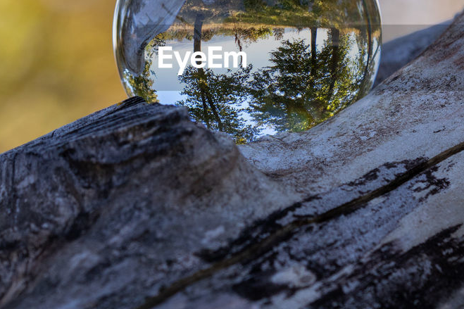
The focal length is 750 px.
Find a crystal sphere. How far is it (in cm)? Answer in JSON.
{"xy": [248, 21], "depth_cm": 21.8}
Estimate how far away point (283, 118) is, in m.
0.227
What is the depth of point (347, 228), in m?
0.169
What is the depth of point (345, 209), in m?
0.173
